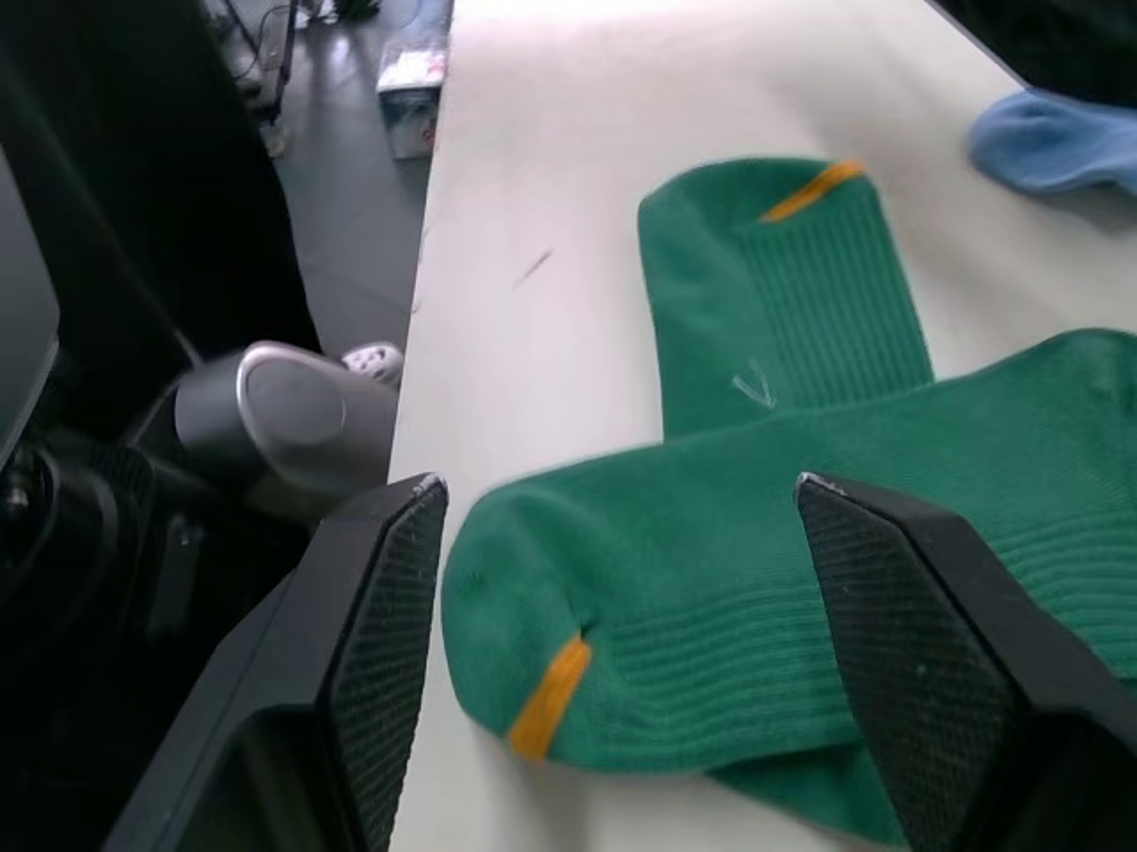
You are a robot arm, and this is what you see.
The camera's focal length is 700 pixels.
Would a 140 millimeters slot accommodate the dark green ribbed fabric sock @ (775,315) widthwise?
Yes
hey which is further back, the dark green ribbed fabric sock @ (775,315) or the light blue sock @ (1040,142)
In terms of distance to the camera, between the dark green ribbed fabric sock @ (775,315) and the light blue sock @ (1040,142) the larger belongs to the light blue sock.
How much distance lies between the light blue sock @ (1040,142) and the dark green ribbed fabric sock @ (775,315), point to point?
A string stretched from the light blue sock @ (1040,142) to the dark green ribbed fabric sock @ (775,315) would measure 12.7 centimeters.
